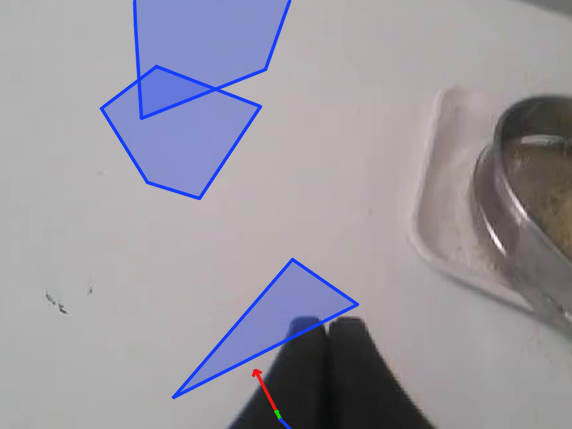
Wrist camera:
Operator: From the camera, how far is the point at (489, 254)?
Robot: 0.431 m
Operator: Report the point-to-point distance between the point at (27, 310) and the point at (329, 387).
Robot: 0.263 m
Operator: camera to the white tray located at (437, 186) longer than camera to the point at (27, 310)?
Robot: yes
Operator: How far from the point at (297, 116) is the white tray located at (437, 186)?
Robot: 0.110 m
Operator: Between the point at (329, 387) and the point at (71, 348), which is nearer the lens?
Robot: the point at (329, 387)
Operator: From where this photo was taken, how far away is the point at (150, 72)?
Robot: 0.440 m
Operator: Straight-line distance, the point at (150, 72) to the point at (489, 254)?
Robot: 0.256 m
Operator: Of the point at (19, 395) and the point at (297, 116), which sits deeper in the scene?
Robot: the point at (297, 116)
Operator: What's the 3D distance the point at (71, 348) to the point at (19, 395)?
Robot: 0.029 m
